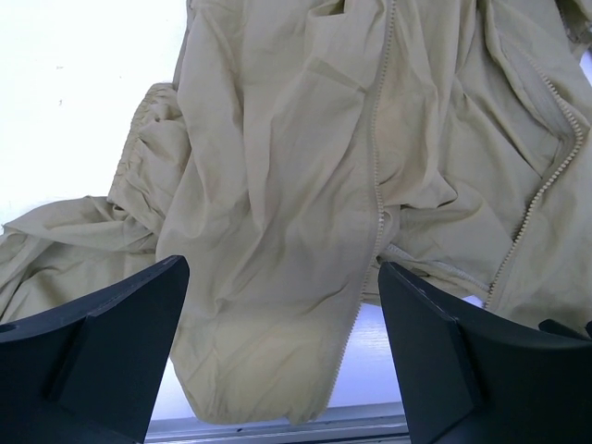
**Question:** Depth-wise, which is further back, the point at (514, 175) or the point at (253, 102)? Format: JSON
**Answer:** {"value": "point at (514, 175)"}

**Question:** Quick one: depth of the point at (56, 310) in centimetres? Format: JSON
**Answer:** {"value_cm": 9.1}

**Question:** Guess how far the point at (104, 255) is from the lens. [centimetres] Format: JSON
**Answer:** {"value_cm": 28.6}

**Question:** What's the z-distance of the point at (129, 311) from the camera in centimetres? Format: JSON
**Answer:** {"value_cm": 10.1}

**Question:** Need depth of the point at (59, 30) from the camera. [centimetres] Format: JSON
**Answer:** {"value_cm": 27.9}

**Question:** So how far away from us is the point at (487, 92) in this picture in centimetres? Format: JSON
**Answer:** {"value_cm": 29.7}

